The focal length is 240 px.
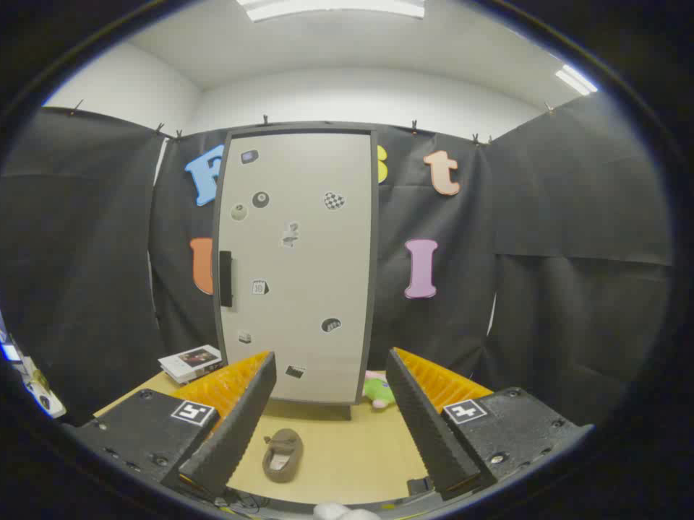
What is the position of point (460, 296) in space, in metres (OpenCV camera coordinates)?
(0.573, 0.201, 1.078)

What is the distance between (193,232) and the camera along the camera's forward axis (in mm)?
990

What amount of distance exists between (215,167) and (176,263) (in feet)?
2.01

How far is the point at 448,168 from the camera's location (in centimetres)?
105.3

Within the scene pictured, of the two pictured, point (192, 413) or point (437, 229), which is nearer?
point (192, 413)

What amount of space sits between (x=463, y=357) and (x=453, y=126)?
4.903 ft

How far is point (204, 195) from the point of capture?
1.01 m

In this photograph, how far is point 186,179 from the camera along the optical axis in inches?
39.06

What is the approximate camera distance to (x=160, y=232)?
0.94m

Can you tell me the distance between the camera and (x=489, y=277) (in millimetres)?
1082

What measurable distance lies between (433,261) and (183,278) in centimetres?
120.7

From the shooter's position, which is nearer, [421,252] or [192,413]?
[192,413]

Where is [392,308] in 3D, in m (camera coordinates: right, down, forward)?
(0.208, 0.248, 1.044)

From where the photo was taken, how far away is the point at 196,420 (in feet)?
0.17

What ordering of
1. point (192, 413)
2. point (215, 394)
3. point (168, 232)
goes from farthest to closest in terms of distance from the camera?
point (168, 232)
point (215, 394)
point (192, 413)

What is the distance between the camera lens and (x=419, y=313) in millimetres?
1063

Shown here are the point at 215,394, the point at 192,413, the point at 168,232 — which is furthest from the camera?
the point at 168,232

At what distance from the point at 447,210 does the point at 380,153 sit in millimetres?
445

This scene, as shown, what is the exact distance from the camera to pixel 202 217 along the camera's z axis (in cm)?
100.0

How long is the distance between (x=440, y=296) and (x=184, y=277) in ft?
4.12

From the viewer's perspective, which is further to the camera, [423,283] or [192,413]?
[423,283]

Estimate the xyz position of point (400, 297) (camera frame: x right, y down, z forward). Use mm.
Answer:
(244, 195, 1047)
